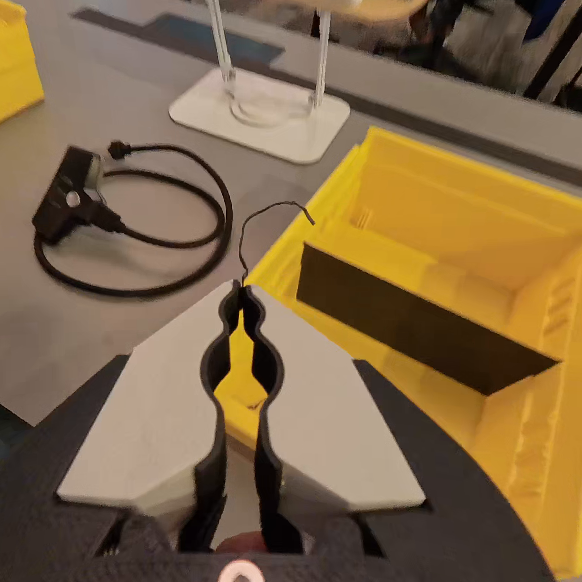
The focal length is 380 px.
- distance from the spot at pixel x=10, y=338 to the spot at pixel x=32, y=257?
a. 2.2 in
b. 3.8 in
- b. 3.8 in
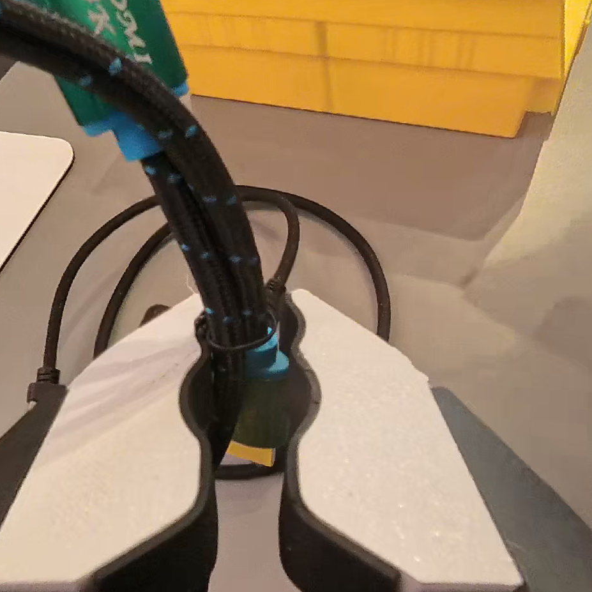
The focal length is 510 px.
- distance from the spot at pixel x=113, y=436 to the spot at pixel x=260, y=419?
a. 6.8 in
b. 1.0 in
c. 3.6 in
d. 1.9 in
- d. 1.9 in
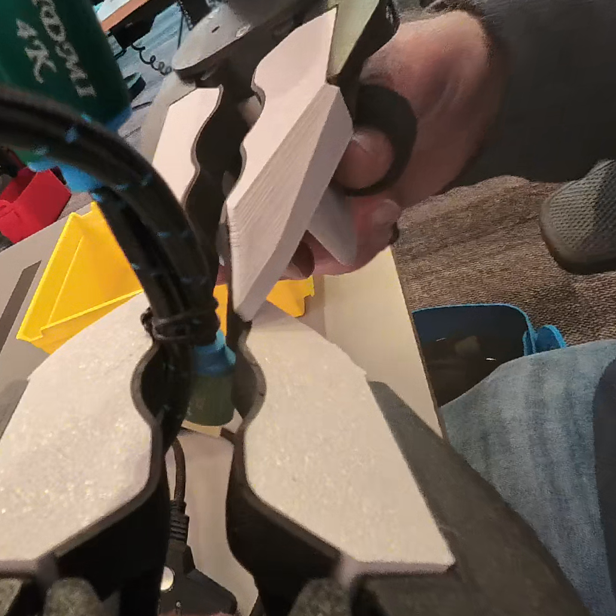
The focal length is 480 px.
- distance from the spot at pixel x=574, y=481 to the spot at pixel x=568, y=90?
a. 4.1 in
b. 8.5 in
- b. 8.5 in
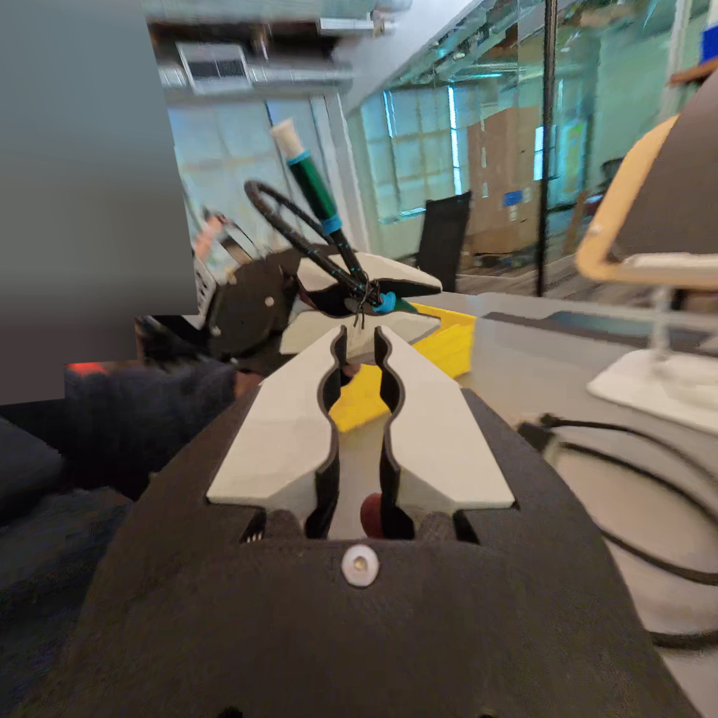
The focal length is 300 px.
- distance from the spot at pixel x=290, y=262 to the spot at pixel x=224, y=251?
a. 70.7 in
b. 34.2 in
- a. 70.7 in
